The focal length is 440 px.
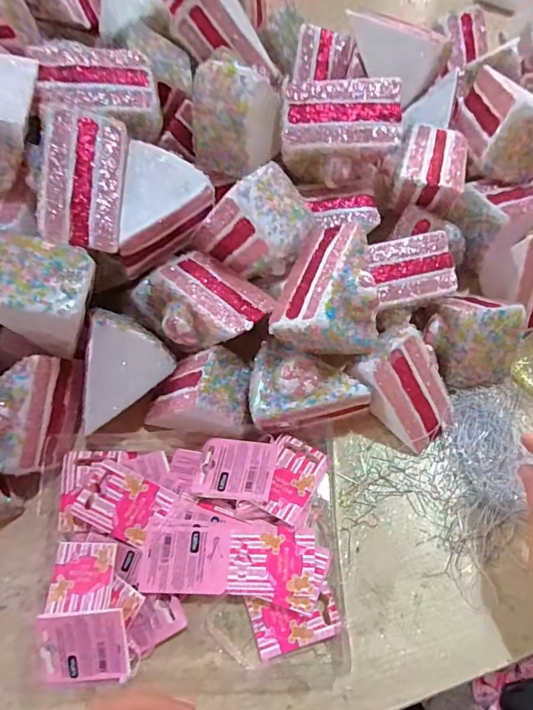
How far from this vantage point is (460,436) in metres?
0.32

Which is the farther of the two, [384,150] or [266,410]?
[384,150]

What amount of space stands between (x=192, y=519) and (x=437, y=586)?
0.18 metres

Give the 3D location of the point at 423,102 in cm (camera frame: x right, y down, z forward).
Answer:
(13.9, -21.2, 41.5)

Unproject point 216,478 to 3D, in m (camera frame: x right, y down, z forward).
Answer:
(-0.034, 0.091, 0.309)

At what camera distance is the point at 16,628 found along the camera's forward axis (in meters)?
0.30

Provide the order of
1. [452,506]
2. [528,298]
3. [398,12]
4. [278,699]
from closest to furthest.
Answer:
[278,699], [452,506], [528,298], [398,12]

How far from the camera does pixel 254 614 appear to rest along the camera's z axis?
0.914 ft

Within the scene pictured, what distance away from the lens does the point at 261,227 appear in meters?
0.31

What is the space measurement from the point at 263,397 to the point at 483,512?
18.2cm

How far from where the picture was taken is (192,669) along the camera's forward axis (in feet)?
0.89

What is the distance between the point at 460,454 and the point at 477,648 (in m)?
0.14

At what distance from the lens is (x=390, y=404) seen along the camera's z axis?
31.3 cm

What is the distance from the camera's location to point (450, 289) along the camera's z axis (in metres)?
0.34

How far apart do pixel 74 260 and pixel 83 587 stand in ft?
0.71

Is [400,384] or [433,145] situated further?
[433,145]

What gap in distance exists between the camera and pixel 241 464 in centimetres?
31.3

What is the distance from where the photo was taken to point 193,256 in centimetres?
35.5

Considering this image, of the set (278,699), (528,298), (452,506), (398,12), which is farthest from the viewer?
(398,12)

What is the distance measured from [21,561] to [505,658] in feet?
1.16

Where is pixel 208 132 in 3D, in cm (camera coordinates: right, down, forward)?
(-4.0, -16.0, 37.1)

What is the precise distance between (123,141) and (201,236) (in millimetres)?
75
